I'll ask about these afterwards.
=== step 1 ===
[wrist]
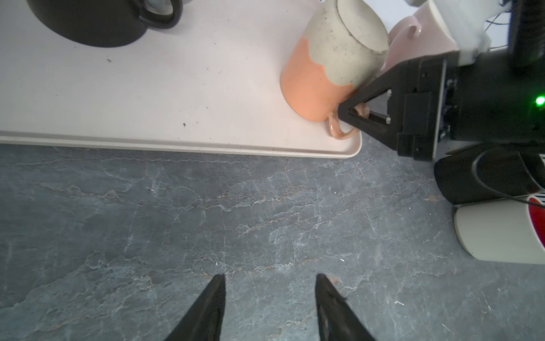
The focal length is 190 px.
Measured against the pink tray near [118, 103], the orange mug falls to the right in the image.
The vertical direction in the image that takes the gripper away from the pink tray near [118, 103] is down.
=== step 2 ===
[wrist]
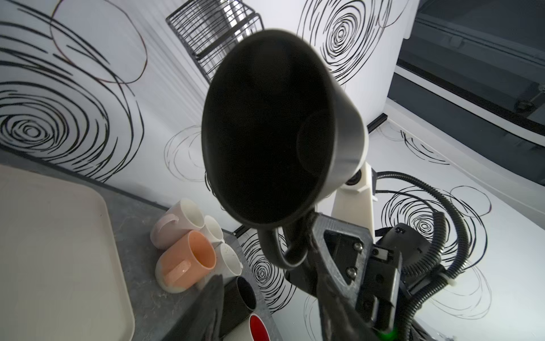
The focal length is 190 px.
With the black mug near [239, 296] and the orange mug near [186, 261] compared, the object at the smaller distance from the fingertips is the orange mug.
